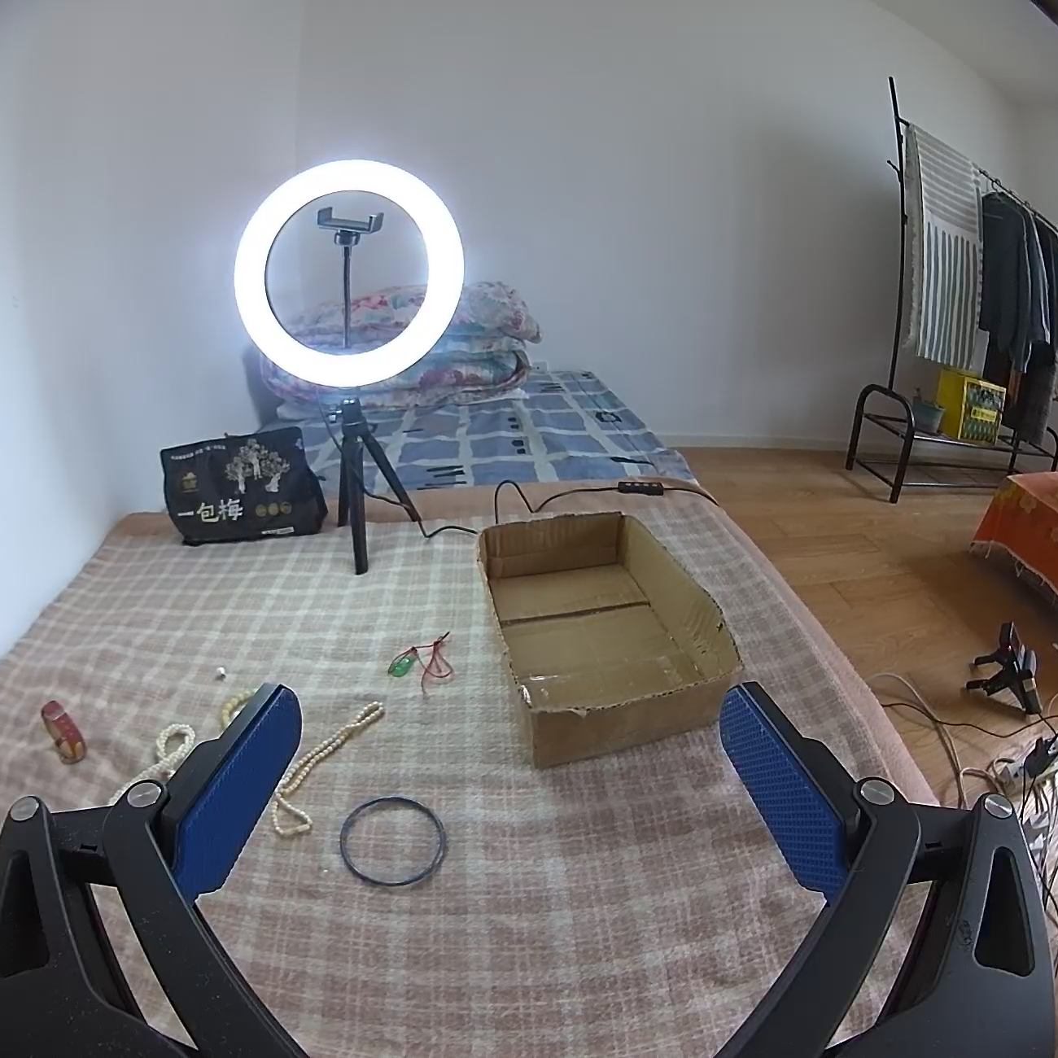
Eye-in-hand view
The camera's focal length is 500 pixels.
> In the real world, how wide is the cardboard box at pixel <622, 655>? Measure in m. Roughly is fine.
0.18 m
